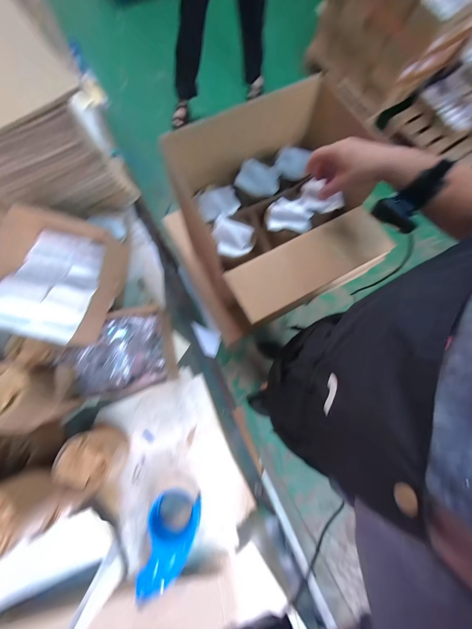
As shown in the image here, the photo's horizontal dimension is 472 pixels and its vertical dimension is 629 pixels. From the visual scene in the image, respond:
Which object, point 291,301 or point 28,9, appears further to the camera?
point 28,9

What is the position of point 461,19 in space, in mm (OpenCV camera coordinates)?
(1176, -1538, 1240)

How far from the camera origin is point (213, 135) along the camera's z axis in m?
0.518

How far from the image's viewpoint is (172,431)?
0.483 metres

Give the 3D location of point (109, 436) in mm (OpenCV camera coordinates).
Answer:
(-235, 226, 441)

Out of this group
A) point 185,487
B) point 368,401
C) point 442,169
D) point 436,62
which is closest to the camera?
point 368,401

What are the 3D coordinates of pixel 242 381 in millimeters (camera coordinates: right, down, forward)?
(33, 341, 1215)

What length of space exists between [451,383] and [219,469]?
0.434m

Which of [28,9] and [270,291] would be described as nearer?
[270,291]

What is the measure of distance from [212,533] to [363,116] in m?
2.215

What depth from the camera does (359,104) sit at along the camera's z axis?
1499 millimetres

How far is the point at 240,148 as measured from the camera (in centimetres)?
55.9

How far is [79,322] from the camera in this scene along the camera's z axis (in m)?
0.379

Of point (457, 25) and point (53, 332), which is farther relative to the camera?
point (457, 25)

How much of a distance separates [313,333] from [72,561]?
1.969 feet

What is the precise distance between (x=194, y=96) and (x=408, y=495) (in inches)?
96.38

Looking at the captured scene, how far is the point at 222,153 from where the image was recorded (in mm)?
572

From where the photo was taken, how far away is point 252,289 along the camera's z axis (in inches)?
16.92

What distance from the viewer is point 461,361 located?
16.6cm

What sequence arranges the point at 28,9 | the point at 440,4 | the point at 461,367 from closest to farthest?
the point at 461,367, the point at 28,9, the point at 440,4

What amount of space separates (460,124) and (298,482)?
220.2 centimetres

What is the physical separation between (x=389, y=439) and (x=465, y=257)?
0.501 feet

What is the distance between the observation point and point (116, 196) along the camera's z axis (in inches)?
22.43
